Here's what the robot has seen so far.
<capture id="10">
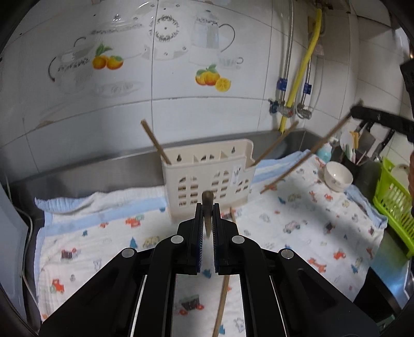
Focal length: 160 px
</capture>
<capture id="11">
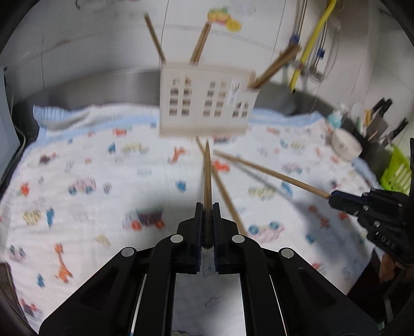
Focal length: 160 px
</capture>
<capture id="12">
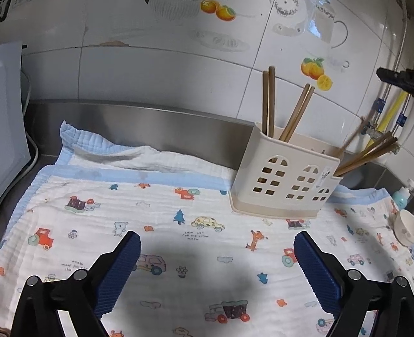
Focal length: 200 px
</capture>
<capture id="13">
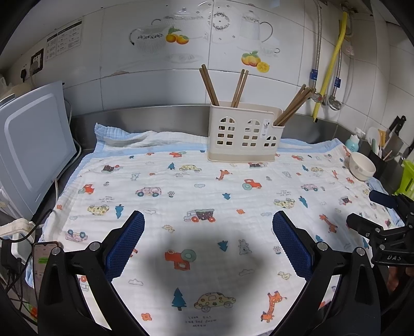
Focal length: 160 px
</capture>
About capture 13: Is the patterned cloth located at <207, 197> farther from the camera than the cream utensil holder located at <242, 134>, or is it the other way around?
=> the cream utensil holder
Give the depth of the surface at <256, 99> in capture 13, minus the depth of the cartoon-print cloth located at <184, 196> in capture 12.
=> 15.1 centimetres
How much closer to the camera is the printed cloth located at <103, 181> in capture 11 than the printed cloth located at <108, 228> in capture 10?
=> 7.9 centimetres
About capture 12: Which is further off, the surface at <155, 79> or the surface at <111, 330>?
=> the surface at <155, 79>
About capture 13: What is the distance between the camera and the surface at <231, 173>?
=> 37.1 centimetres
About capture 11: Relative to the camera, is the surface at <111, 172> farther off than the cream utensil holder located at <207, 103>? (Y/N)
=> N
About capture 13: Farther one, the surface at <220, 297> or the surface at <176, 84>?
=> the surface at <176, 84>
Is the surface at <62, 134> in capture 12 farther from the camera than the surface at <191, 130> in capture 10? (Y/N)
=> N
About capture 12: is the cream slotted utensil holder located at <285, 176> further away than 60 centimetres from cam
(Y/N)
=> N
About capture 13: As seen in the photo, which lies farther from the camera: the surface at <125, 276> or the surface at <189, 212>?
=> the surface at <189, 212>
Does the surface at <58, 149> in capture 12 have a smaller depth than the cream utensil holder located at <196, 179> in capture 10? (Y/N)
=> N
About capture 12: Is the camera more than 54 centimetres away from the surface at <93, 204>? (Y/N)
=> N
